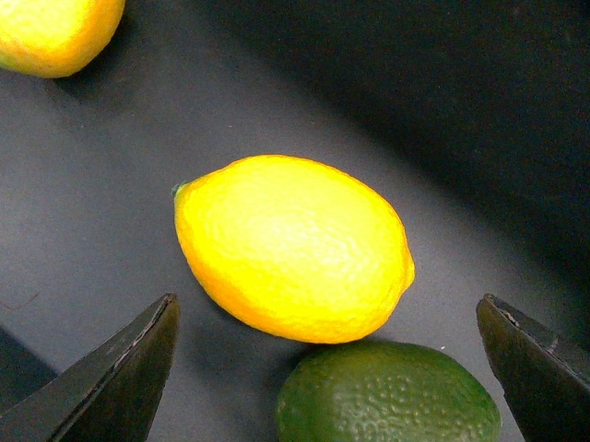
Question: Turning the camera which way, right or left, would succeed in moving the dark green pebbled fruit at column 387, row 398 toward the centre of the frame?
Answer: right

Question: Camera's view: is rightward or leftward the way to push the dark green pebbled fruit at column 387, row 398 so it ends up touching the matte black shelf deck?
Answer: leftward

Question: If the matte black shelf deck tows the yellow oval lemon behind it, which way is the pair heading in the image, right or left?
Answer: left

Question: Would the matte black shelf deck take up more of the picture if it were relocated to the yellow oval lemon's position?
Answer: yes

